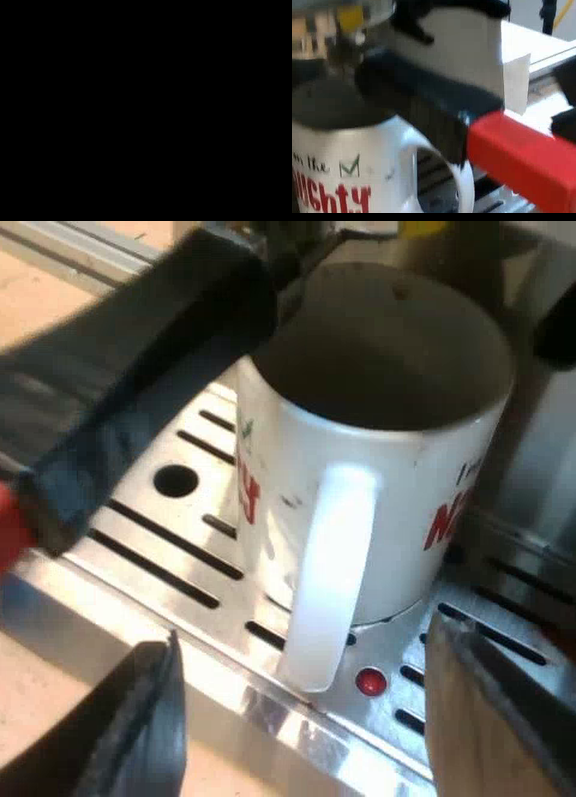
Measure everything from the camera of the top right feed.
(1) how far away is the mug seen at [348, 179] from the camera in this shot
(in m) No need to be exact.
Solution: about 0.28 meters
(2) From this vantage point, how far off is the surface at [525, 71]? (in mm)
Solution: about 553 millimeters
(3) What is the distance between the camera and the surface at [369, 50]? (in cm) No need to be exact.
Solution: about 24 centimeters
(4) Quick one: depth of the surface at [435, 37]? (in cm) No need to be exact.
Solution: about 40 centimeters
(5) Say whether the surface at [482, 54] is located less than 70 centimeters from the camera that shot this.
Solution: yes
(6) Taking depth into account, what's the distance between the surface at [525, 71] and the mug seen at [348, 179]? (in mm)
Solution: about 322 millimeters
